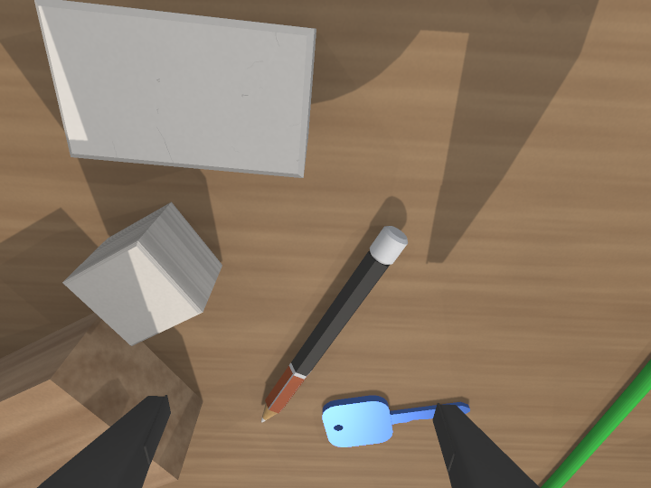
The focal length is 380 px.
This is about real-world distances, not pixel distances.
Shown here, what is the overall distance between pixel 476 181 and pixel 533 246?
3.1 centimetres

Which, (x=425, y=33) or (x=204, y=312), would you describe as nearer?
(x=425, y=33)

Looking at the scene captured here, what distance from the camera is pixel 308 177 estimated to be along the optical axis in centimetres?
10.9

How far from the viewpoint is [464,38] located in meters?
0.09

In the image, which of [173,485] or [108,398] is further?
[173,485]

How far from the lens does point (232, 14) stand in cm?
8.9

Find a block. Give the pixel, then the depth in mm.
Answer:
(147,276), 95 mm

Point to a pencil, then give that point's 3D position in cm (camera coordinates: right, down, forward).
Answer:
(336, 316), at (0.4, 2.4, 12.4)

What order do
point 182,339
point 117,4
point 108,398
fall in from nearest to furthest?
point 117,4
point 108,398
point 182,339

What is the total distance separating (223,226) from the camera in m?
0.12

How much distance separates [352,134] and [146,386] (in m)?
0.11

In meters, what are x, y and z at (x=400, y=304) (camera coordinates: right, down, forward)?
(0.026, 0.021, 0.132)

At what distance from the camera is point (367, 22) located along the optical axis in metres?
0.09

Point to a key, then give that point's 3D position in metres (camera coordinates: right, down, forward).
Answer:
[369, 419], at (0.018, 0.072, 0.157)

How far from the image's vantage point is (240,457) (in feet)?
0.57

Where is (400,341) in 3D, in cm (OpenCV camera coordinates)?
(2.7, 3.6, 14.0)

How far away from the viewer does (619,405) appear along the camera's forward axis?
15.3 centimetres

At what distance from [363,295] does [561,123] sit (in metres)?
0.07

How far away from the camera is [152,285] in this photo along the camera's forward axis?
0.10 m

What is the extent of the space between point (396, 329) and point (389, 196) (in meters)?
0.05
